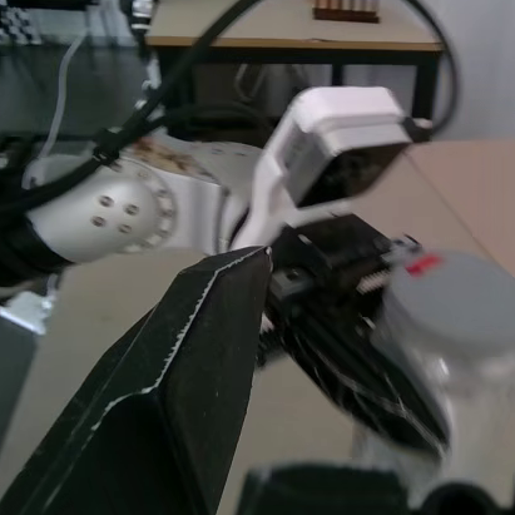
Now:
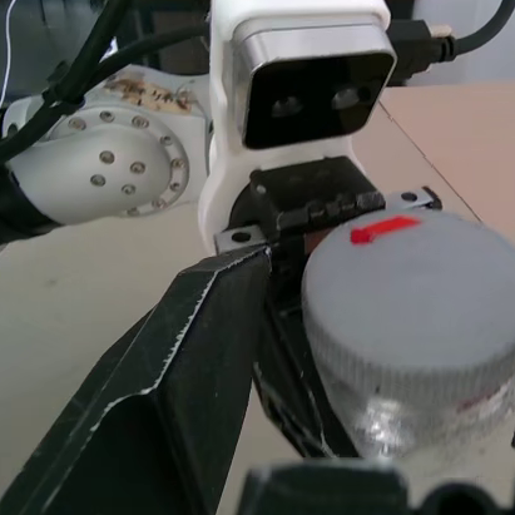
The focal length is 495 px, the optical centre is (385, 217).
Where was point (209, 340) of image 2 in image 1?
on the gripper
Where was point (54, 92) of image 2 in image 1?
moved
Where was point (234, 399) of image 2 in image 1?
on the gripper
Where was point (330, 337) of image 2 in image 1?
moved
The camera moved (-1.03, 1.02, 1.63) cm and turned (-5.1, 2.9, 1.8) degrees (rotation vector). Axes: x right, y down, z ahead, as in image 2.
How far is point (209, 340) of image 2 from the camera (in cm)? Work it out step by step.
Same point in image 1: it moves with the camera, so can't triangulate
Depth by eye ≈ 7.0 cm
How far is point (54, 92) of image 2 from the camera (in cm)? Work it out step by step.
Same point in image 1: it moved, so can't triangulate
Depth by eye ≈ 15.8 cm
